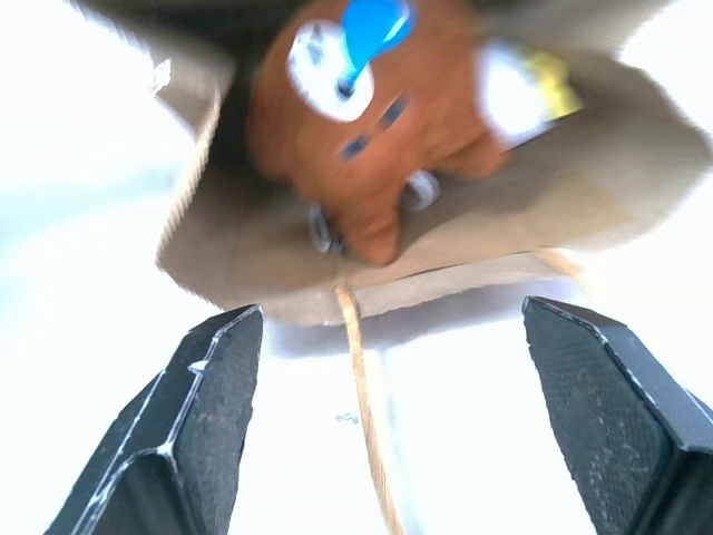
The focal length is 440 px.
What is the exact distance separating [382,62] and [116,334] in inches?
5.80

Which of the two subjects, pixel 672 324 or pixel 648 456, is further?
pixel 672 324

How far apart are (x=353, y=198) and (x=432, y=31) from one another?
65 mm

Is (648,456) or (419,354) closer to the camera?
(648,456)

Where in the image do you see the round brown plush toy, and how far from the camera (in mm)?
(368, 124), 153 mm

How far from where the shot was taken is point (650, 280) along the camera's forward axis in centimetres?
16.2

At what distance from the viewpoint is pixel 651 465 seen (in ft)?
0.20

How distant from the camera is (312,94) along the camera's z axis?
0.15 metres

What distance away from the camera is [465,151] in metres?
0.17

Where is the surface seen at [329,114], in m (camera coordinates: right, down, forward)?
(-0.008, -0.055, 0.152)

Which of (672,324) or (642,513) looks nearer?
(642,513)

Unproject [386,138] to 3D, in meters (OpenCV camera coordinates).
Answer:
(0.012, -0.047, 0.155)

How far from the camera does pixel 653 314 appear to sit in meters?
0.16

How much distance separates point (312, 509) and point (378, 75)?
143 millimetres

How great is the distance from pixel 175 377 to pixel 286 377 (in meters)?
0.09

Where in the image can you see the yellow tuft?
(556, 93)

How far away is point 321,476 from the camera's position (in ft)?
0.45

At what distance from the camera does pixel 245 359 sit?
9.1cm

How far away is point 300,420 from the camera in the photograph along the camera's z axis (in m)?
0.15
